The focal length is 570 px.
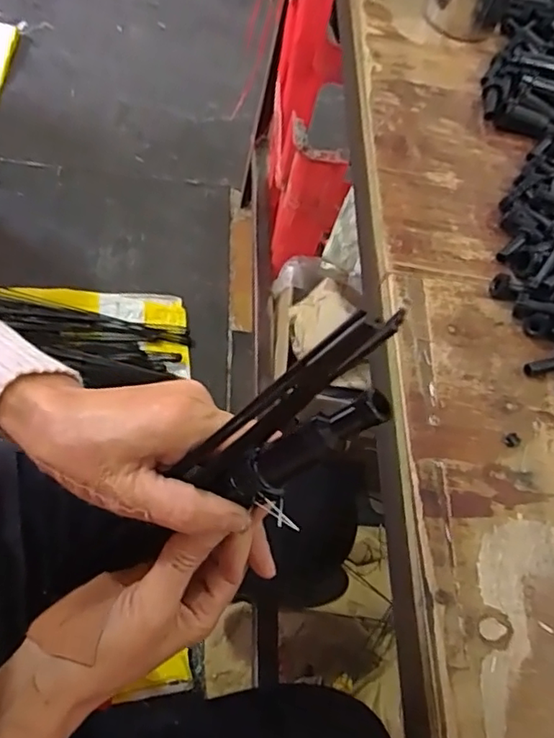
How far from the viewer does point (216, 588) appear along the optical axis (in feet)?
0.927

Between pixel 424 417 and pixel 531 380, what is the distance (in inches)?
3.83

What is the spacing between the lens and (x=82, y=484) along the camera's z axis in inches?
10.03

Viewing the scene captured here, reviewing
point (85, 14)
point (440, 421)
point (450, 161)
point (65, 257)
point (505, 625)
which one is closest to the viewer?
point (505, 625)

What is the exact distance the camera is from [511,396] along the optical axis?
17.78 inches

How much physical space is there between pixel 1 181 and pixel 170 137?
0.442 metres

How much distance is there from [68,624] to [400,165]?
1.554 ft

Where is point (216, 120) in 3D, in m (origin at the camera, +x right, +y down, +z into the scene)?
(-0.177, -0.614, 1.622)

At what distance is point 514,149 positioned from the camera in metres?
0.599

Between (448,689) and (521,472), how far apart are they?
0.163m

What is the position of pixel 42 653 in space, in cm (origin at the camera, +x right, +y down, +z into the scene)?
(-11.8, 14.3, 25.2)

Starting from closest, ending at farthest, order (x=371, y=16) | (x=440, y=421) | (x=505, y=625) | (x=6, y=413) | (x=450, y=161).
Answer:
(x=6, y=413), (x=505, y=625), (x=440, y=421), (x=450, y=161), (x=371, y=16)

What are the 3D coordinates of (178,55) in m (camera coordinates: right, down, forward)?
(-0.290, -0.823, 1.727)

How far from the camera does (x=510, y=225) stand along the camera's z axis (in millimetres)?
542

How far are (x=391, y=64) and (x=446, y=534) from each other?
0.471m

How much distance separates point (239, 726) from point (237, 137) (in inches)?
58.58

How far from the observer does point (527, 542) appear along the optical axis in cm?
38.8

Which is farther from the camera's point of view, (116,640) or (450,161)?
(450,161)

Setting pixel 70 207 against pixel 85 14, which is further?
pixel 85 14

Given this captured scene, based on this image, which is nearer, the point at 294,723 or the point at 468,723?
the point at 468,723

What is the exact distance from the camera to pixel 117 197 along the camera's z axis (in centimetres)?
143.7

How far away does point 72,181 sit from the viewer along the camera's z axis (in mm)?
1433

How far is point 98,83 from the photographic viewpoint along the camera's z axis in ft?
5.254
